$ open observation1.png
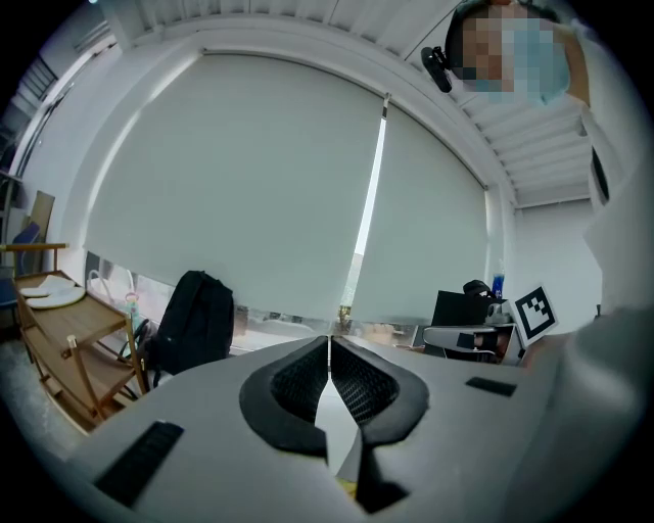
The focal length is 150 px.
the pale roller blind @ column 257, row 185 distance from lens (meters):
0.649
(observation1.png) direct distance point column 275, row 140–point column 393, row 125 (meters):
0.937
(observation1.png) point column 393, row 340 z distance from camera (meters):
1.184
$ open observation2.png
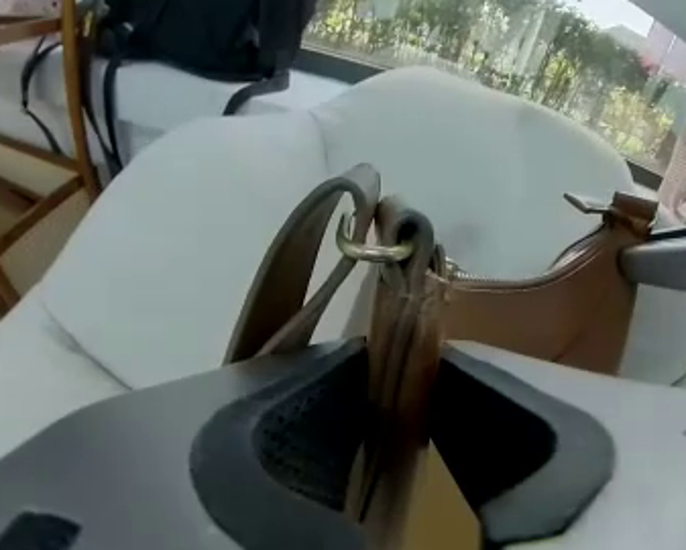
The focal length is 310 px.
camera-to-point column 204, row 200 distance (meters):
0.205
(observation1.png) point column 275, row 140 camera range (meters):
0.664
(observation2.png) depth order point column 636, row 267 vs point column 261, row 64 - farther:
point column 261, row 64
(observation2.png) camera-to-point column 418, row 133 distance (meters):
0.268
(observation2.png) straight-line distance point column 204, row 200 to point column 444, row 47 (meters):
0.709
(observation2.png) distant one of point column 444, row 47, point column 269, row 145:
point column 444, row 47
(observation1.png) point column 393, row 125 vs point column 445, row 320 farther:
point column 393, row 125
